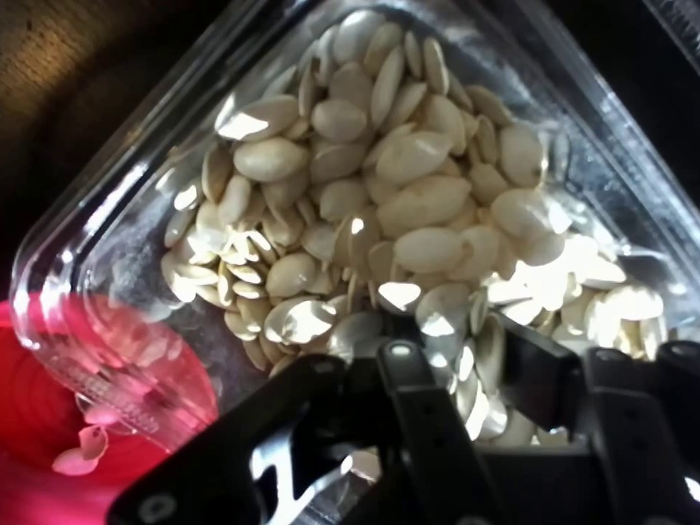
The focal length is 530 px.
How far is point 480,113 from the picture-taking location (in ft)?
0.44

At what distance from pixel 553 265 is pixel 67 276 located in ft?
0.41

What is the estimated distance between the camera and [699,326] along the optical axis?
15.4 centimetres

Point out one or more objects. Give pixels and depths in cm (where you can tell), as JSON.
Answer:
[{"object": "transparent bowl", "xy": [99, 212]}, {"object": "seeds", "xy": [416, 204], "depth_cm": 13.6}]

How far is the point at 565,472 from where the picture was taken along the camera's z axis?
0.290ft

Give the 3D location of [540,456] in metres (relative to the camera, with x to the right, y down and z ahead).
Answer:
(0.033, 0.034, 0.094)

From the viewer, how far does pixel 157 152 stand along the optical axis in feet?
0.43

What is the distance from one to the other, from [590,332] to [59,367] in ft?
0.49

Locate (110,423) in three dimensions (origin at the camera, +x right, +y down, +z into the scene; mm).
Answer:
(-95, 64, 211)

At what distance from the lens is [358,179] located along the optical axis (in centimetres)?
14.7

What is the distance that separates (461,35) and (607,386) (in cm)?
8.3

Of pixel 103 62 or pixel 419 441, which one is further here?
pixel 103 62

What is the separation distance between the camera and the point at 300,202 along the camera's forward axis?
153mm

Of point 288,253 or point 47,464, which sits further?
point 47,464

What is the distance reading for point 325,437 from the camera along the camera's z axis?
11.9cm

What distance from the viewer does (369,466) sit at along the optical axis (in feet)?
0.56

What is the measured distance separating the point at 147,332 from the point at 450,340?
91 millimetres

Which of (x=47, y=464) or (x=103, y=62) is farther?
(x=47, y=464)
